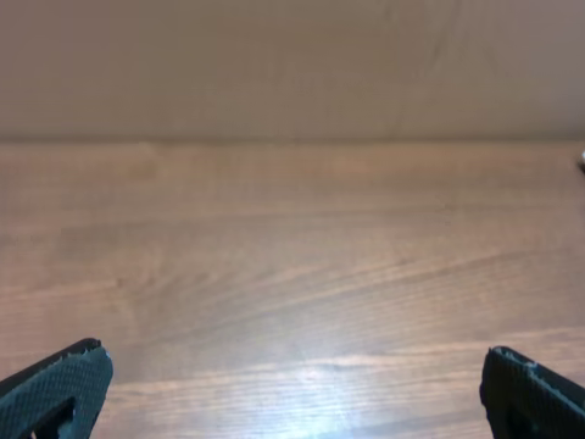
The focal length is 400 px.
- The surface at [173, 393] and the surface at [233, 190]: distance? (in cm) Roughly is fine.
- 29 centimetres.
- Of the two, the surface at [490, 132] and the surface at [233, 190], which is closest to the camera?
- The surface at [233, 190].
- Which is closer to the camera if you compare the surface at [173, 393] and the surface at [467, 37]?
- The surface at [173, 393].
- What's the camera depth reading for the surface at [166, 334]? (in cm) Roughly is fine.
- 42 centimetres.
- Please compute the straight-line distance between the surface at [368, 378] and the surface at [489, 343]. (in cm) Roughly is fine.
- 16 centimetres.
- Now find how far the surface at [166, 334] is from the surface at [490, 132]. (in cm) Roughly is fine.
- 67 centimetres.
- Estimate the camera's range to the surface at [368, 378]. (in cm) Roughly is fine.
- 42 centimetres.
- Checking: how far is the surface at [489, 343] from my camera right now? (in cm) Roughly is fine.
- 46 centimetres.
